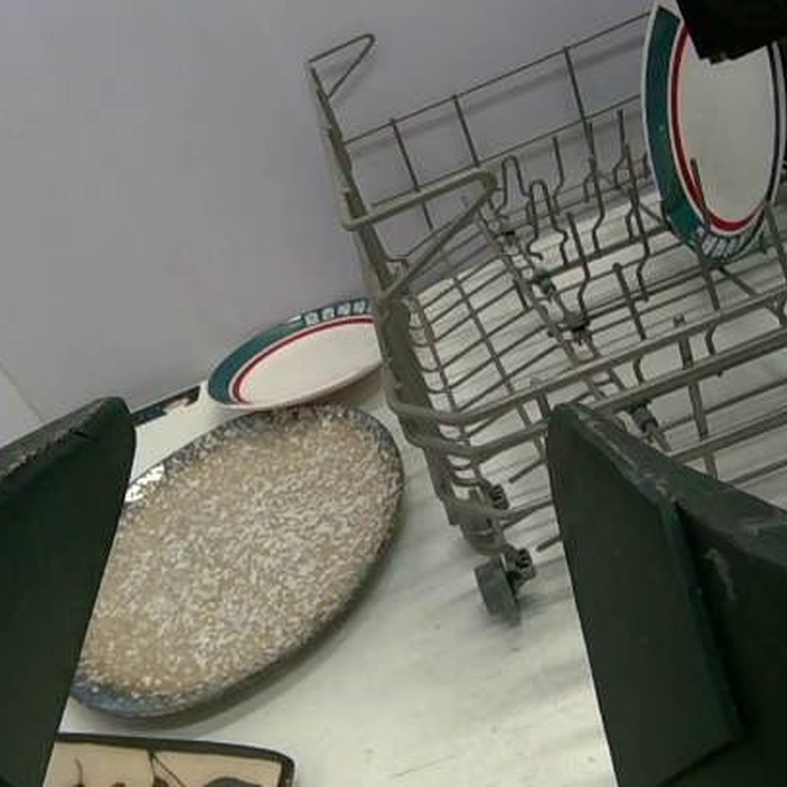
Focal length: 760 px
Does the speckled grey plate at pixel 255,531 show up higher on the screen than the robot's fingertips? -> No.
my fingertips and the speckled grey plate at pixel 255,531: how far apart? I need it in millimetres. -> 418 millimetres.
